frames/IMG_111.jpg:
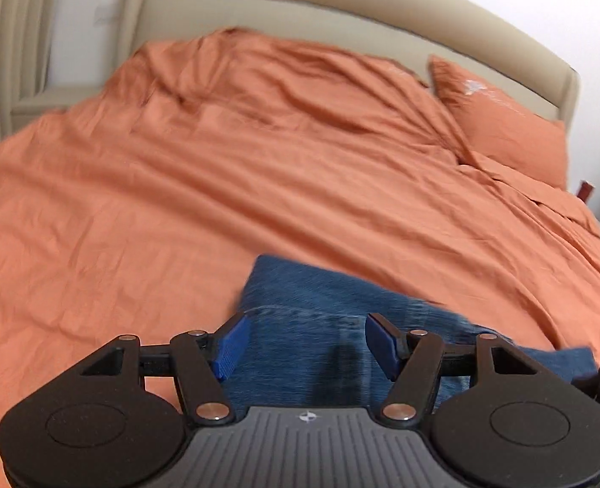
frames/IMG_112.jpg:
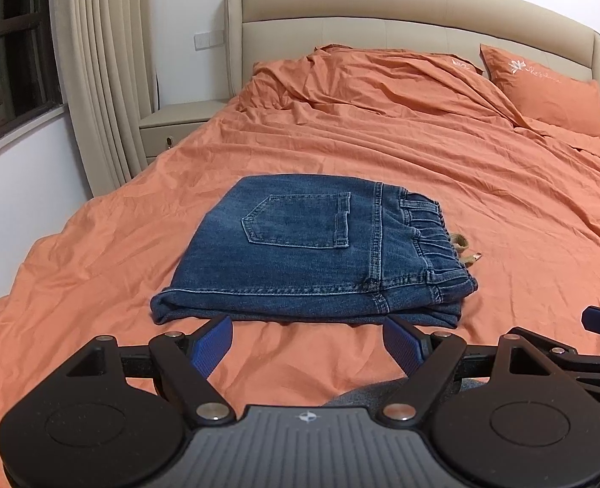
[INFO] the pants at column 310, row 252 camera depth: 341 millimetres
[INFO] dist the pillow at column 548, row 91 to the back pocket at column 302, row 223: 1265 millimetres
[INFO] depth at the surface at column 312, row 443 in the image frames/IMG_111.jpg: 53 millimetres
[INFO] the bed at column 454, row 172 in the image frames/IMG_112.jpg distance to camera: 550 millimetres
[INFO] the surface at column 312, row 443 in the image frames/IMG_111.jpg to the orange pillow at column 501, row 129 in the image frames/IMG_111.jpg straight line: 1108 millimetres
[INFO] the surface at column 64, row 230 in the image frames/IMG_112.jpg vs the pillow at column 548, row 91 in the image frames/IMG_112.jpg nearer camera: the surface at column 64, row 230 in the image frames/IMG_112.jpg
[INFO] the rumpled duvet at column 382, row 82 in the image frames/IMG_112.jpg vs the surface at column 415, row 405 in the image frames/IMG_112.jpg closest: the surface at column 415, row 405 in the image frames/IMG_112.jpg
